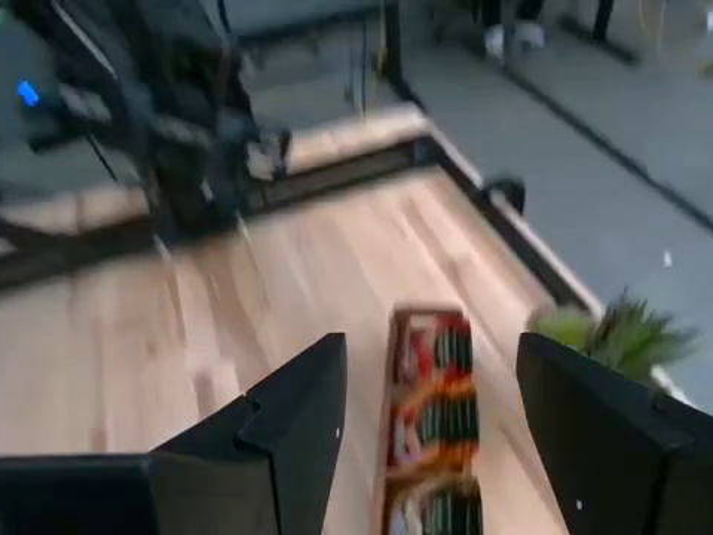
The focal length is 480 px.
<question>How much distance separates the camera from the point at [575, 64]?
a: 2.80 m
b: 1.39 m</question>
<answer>a</answer>
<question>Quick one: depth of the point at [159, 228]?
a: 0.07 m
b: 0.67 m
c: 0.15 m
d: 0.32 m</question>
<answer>b</answer>
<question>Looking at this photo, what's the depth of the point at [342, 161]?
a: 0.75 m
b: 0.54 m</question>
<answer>a</answer>
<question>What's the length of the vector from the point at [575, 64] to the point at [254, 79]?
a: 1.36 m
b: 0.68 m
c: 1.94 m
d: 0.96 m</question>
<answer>c</answer>
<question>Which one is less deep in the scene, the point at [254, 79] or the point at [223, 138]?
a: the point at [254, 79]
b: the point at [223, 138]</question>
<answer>b</answer>
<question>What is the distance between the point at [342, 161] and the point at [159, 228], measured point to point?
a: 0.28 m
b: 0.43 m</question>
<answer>a</answer>
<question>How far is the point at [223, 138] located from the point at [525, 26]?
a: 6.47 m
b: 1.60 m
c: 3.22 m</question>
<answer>c</answer>
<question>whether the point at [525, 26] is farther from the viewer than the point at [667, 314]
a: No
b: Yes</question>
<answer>b</answer>
